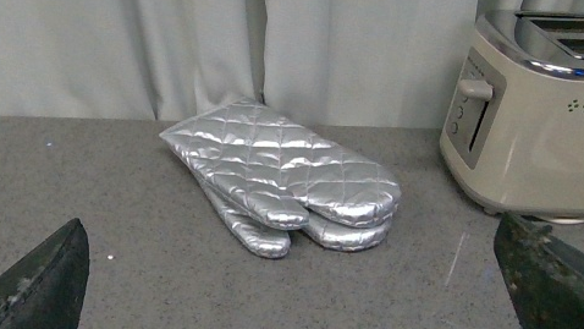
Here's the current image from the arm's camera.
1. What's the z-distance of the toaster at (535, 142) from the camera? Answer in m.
about 0.475 meters
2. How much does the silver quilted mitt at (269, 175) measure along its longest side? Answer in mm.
about 280 millimeters
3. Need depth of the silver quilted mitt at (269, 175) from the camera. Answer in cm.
about 54.3 centimeters
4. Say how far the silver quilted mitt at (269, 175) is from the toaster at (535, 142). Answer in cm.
about 26.9 centimeters
